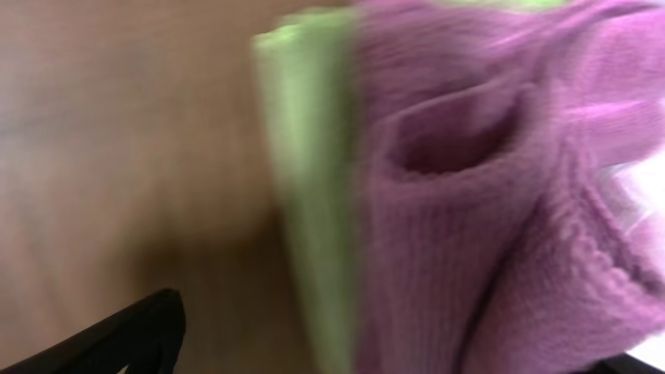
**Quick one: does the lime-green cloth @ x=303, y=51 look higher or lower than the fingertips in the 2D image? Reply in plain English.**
In the 2D image, the lime-green cloth @ x=303, y=51 appears higher than the fingertips.

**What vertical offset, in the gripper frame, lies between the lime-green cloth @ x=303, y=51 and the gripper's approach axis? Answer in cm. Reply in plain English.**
In the gripper frame, the vertical correction needed to align with the lime-green cloth @ x=303, y=51 is 6.4 cm up.

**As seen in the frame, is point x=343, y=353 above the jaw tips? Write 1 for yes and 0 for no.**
0.

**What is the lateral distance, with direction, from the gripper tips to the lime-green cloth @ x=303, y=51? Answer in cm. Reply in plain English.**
The sideways correction needed to align the end effector with the lime-green cloth @ x=303, y=51 is 1.0 cm to the left.

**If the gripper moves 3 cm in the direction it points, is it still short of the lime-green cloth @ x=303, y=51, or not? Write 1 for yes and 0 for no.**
1

